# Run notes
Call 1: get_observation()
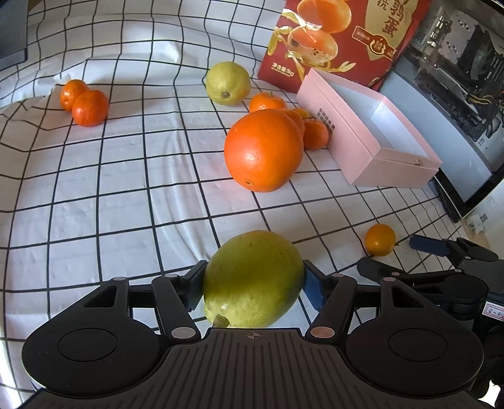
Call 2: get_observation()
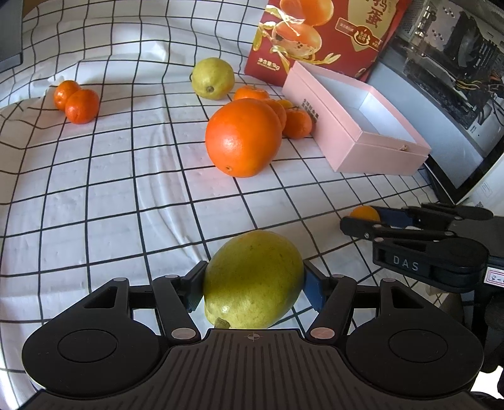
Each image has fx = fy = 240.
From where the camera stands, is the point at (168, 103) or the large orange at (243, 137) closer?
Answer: The point at (168, 103) and the large orange at (243, 137) differ in depth, and the closer of them is the large orange at (243, 137).
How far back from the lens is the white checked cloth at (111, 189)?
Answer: Seen from the camera, the white checked cloth at (111, 189) lies at a depth of 181 millimetres.
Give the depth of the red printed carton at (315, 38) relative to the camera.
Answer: Along the camera's viewing axis, the red printed carton at (315, 38) is 309 millimetres out.
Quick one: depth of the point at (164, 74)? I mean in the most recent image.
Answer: The camera's distance to the point at (164, 74) comes out to 298 millimetres.
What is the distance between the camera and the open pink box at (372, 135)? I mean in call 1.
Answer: The camera sees the open pink box at (372, 135) at a depth of 229 millimetres.
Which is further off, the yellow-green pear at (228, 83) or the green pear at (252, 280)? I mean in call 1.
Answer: Of the yellow-green pear at (228, 83) and the green pear at (252, 280), the more remote from the camera is the yellow-green pear.
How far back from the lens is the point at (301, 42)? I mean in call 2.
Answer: Seen from the camera, the point at (301, 42) lies at a depth of 317 millimetres.
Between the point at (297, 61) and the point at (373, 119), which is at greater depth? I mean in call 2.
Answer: Of the point at (297, 61) and the point at (373, 119), the one sitting further away is the point at (373, 119).
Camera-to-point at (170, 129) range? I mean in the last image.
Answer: Measured from the camera, the point at (170, 129) is 246 millimetres away.
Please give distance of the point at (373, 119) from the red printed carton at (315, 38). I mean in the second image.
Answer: The point at (373, 119) and the red printed carton at (315, 38) are 201 millimetres apart.
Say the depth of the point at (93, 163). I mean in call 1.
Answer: Relative to the camera, the point at (93, 163) sits at a depth of 187 millimetres.
